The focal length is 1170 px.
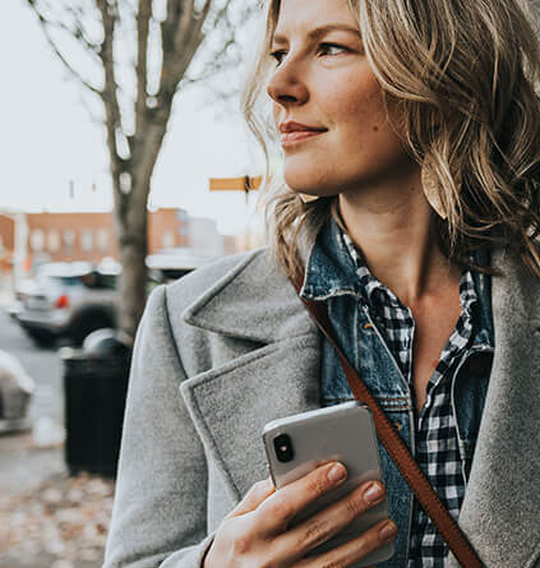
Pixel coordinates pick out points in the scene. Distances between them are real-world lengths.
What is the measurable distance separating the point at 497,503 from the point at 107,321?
88.8 feet

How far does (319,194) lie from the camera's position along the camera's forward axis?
5.24ft

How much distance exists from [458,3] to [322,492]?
2.51 feet

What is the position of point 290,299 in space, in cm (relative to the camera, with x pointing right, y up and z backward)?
(3, -2, -161)

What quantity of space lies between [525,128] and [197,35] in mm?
8887

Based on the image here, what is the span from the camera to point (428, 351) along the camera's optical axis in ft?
5.28

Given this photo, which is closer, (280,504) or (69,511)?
(280,504)

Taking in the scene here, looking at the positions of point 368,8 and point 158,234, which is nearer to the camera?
point 368,8

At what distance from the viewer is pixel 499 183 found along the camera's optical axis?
1.67 meters

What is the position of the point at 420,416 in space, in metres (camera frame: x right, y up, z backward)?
(0.20, -0.18, -1.54)

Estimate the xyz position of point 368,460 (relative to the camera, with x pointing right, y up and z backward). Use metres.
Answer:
(0.10, -0.18, -1.21)

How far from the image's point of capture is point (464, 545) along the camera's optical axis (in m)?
1.39

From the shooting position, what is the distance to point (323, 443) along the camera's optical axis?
3.94 ft

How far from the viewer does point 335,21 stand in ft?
5.17

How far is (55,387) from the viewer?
779 inches

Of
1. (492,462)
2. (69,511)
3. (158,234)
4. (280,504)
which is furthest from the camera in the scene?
(158,234)

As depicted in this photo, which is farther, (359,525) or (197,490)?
(197,490)

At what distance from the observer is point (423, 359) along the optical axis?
1.60 meters

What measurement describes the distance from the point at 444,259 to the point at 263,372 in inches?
13.9

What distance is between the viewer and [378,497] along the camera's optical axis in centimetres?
121

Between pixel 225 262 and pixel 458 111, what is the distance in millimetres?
396

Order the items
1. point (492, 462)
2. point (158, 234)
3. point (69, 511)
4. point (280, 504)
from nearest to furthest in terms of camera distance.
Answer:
point (280, 504)
point (492, 462)
point (69, 511)
point (158, 234)

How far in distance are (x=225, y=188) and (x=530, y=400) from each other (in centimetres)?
144
